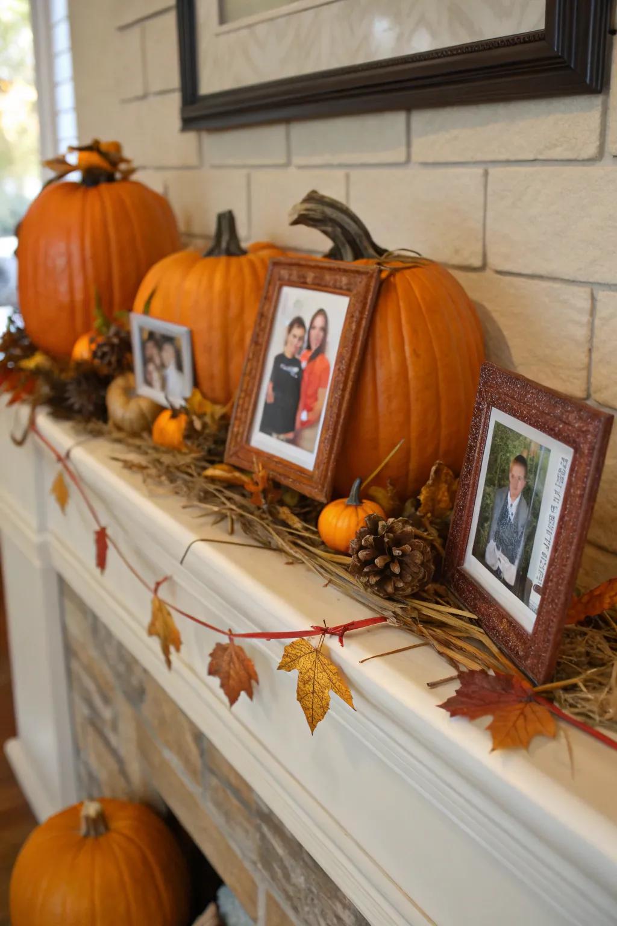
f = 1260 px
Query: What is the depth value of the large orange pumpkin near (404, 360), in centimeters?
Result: 113.5 cm, roughly.
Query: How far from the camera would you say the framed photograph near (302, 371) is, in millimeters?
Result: Somewhere near 1186 mm.
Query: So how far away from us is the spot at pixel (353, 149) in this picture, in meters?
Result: That's 1.386 m.
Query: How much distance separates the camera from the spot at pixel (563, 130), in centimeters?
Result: I'd estimate 110.6 cm.
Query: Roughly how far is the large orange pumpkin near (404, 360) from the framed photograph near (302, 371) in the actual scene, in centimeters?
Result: It comes to 10.5 cm.
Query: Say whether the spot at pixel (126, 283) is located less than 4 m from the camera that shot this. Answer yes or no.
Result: yes
